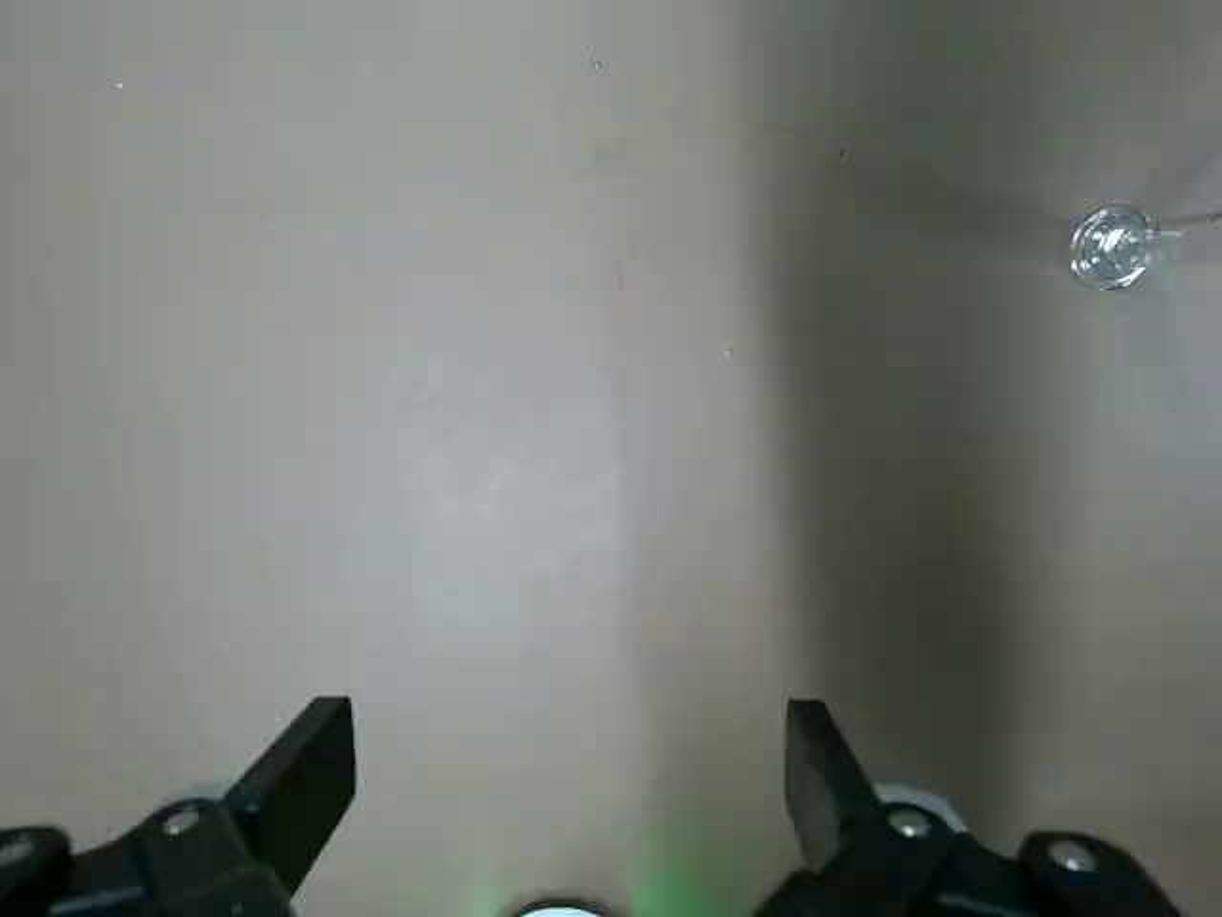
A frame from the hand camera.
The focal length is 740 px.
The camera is 586 mm above the table.
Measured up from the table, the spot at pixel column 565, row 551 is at 0 mm.
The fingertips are 446 mm off the table.
